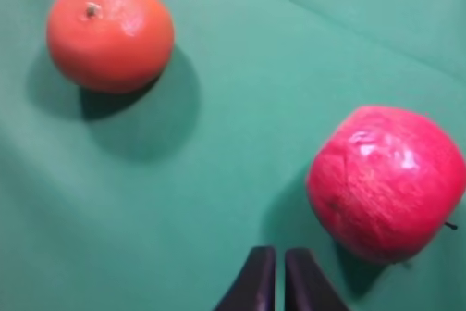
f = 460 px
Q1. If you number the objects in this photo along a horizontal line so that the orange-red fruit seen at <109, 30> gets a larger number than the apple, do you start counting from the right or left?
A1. right

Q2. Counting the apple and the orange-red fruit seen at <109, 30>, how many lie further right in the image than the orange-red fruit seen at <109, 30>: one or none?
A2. one

